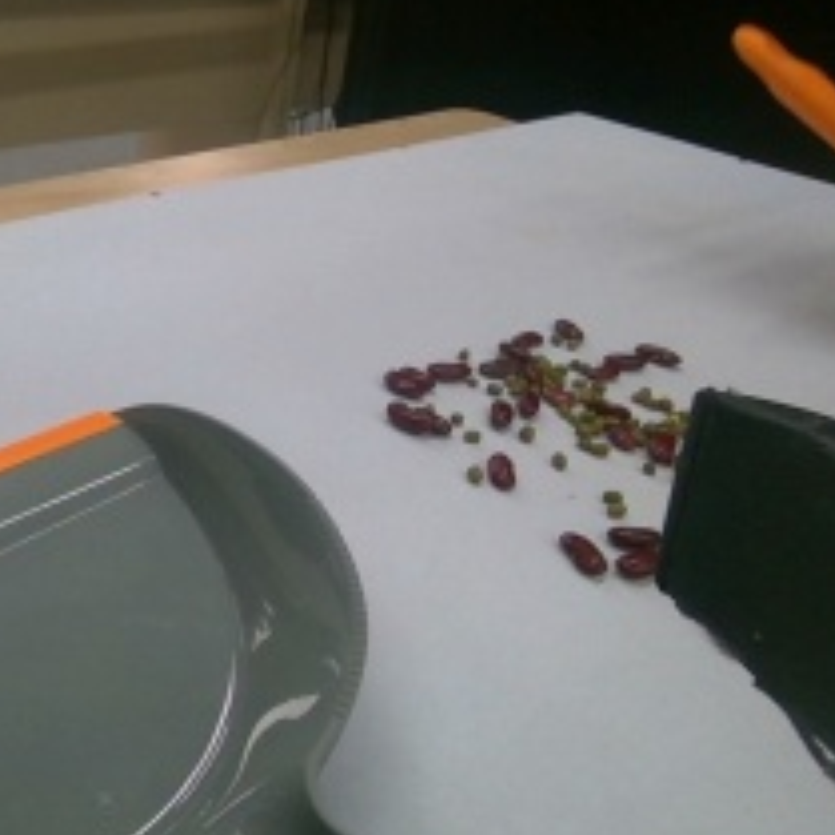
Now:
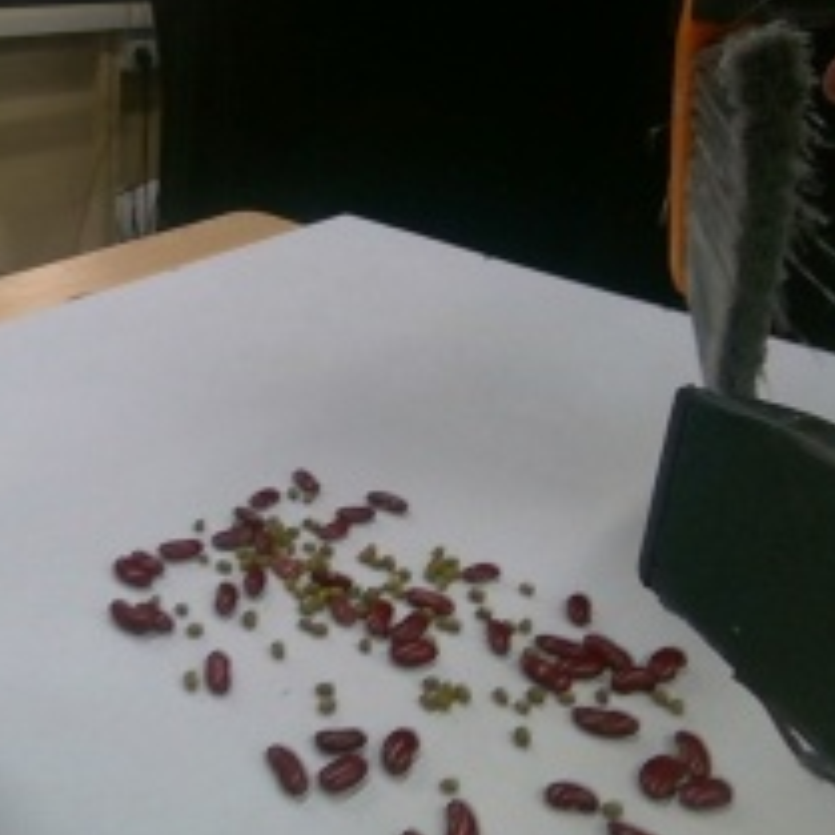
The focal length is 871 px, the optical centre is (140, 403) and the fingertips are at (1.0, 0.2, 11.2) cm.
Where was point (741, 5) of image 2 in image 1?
out of view
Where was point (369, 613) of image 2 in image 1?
[649, 442]
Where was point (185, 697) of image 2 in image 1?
[470, 487]
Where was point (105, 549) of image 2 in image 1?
[374, 364]
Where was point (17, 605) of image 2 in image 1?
[294, 398]
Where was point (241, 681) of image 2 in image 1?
[525, 481]
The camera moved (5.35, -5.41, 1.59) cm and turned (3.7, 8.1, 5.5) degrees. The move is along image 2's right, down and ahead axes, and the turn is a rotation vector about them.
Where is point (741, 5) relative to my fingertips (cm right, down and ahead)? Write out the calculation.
Same point in image 1: out of view, so can't triangulate
Estimated depth ≈ 26.0 cm
Right of the camera ≈ 18.2 cm
Down from the camera ≈ -12.0 cm
From the fingertips = (right, down, depth) - fingertips = (18.2, -12.0, 26.0) - (1.0, 0.2, 11.2) = (17.2, -12.2, 14.8) cm
Between the fingers? no
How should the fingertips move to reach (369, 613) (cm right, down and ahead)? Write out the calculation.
Same point in image 1: (649, 442)
Lens distortion: small
With the camera's turn undone = (649, 442) rotated by (-3.7, -8.1, -5.5) degrees = (501, 454)
Parallax in y = 454 - 613 = -159 px
Pixels from centre = 454 - 403 = 51 px
Depth = (focal length × move down - pixels from centre × move ahead) / parallax = (871 × (-5.41) - 51 × 1.59) / (-159) = (-4712.11 - 81.09) / (-159) = -4793.2 / (-159) = 30.1 cm
Right of the camera = (x - centre x) × depth / focal length = (369 - 140) × 30.1 / 871 = 7.9 cm
Down from the camera = (y - centre y) × depth / focal length = (613 - 403) × 30.1 / 871 = 7.3 cm
From the fingertips = (right, down, depth) - fingertips = (7.9, 7.3, 30.1) - (1.0, 0.2, 11.2) = (6.9, 7.1, 18.9) cm
Between the fingers? no
